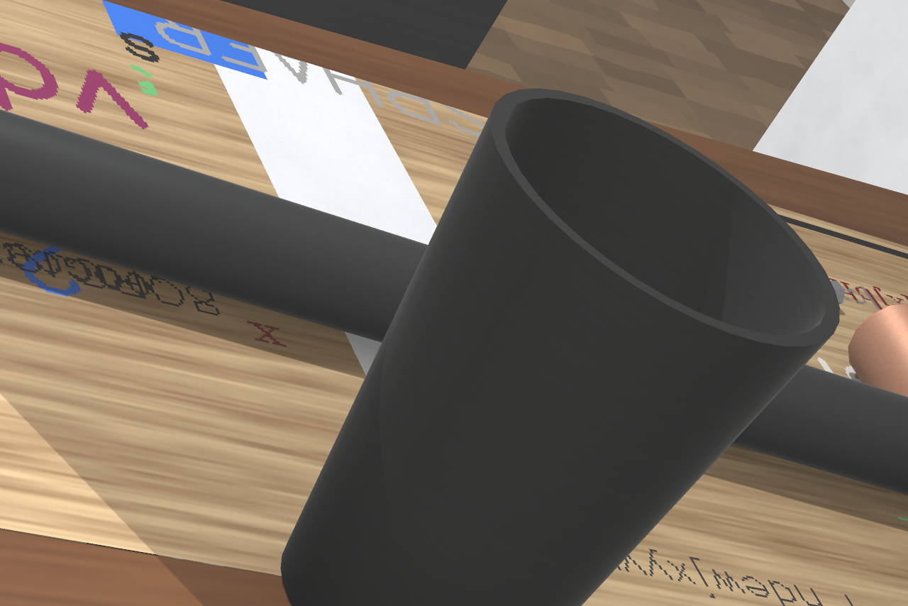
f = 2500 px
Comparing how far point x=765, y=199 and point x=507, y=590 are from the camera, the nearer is point x=507, y=590.
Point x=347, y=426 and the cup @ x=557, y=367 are 6 cm apart.
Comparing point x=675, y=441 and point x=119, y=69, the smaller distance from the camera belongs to point x=675, y=441.
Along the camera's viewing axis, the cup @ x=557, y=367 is 43 cm out.
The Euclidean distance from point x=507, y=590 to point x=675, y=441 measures 4 cm.
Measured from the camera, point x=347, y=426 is 47 cm away.
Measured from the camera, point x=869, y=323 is 70 cm away.
